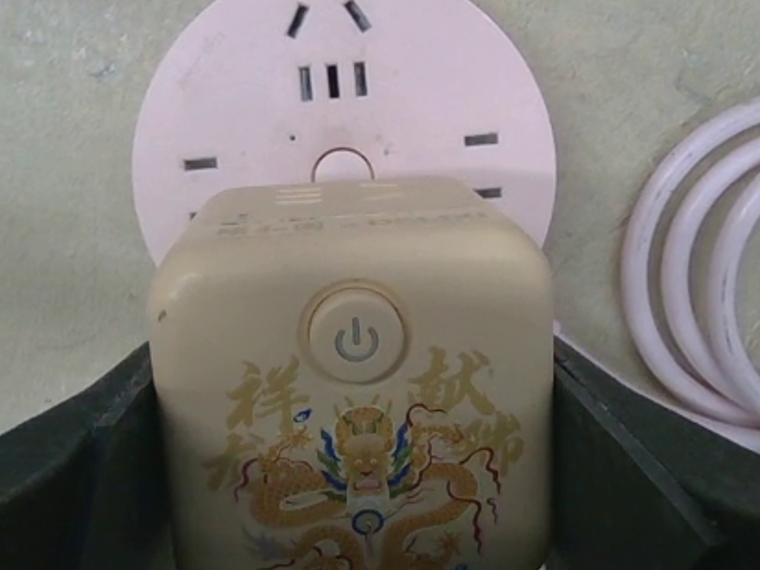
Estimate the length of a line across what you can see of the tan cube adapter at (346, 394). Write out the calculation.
True size ≈ 5.4 cm
Edge pixels: (160, 407), (553, 381)
Size in the image = sqrt((553 - 160)^2 + (407 - 381)^2) = 394 px
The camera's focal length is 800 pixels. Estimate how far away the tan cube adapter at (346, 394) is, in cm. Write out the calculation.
Distance = focal length * true size / size in the image = 800 * 5.4 / 394 = 11.0 cm
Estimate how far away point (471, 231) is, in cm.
11.2
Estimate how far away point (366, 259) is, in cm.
10.8
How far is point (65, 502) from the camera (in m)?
0.085
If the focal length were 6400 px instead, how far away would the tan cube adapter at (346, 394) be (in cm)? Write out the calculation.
Distance = focal length * true size / size in the image = 6400 * 5.4 / 394 = 87.7 cm
